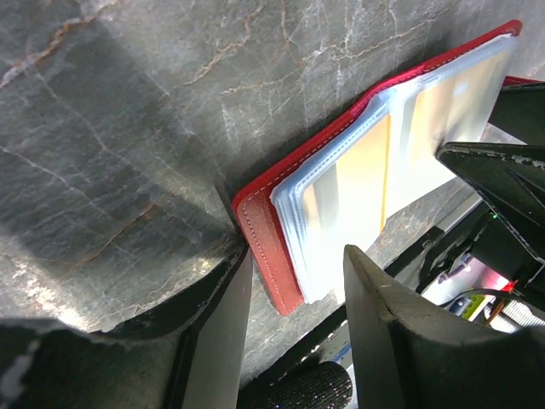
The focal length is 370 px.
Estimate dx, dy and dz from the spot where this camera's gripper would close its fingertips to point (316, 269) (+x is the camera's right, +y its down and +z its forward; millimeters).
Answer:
(11, 12, 27)

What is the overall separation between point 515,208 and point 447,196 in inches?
4.42

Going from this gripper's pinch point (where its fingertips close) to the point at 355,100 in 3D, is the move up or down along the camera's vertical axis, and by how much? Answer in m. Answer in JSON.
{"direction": "up", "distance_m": 0.061}

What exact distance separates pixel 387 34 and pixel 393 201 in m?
0.094

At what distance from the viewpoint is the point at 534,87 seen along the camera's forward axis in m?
0.178

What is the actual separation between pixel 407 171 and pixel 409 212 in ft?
0.247

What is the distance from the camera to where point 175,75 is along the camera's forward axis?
94mm

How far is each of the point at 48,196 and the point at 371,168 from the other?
12.1 cm

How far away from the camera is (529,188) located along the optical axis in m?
0.168

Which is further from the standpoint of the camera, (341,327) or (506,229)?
(506,229)

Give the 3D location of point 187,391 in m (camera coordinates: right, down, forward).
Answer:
(-0.014, 0.031, 0.063)

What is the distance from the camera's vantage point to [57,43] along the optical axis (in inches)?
2.99

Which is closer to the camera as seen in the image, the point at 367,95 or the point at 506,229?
the point at 367,95

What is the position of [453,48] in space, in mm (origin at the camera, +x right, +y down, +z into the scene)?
(87, -75, 171)

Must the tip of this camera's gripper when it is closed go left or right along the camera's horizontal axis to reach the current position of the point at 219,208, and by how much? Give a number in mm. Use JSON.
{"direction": "left", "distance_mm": 29}

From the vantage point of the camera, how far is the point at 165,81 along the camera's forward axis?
93mm

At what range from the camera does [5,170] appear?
0.083 metres

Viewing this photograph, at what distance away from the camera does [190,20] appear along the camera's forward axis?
8.9cm

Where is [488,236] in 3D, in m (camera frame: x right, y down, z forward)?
(0.232, 0.034, 0.377)

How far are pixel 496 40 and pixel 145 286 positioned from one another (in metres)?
0.177

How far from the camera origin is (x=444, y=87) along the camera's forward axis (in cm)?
15.6

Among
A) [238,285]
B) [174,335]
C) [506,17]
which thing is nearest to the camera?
[174,335]

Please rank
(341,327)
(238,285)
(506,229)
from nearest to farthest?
(238,285), (341,327), (506,229)

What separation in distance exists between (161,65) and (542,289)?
0.382m

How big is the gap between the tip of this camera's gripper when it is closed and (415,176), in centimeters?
9.2

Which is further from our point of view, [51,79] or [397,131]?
[397,131]

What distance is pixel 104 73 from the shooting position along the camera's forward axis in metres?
0.084
